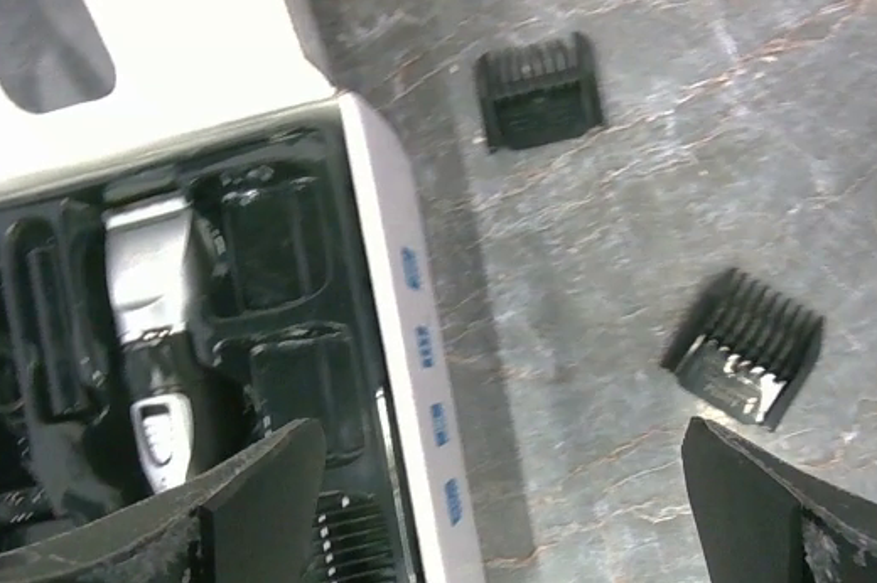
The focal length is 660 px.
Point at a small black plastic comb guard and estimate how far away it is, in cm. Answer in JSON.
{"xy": [538, 95], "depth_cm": 26.2}
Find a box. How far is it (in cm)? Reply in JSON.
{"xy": [208, 69], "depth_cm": 22.2}
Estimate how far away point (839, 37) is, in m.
0.254
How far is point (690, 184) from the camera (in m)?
0.263
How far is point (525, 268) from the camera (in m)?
0.273
